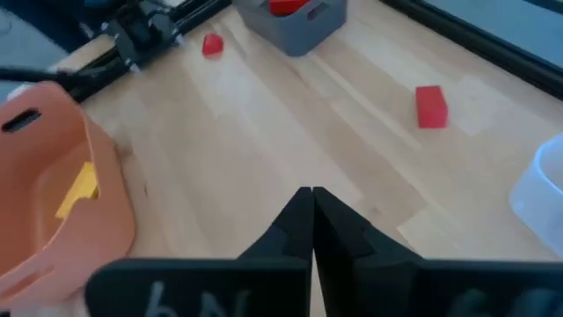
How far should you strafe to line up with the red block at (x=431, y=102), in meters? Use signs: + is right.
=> 0.169
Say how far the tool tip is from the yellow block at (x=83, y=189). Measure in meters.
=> 0.418
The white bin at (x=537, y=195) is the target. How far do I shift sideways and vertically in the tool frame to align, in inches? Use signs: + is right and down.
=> [7.9, 2.1]
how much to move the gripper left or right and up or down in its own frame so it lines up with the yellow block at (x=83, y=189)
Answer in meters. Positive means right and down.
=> [-0.295, 0.131]
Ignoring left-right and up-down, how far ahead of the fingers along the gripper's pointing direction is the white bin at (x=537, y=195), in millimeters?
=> 109
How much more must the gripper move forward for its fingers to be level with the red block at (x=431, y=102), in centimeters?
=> 24.2
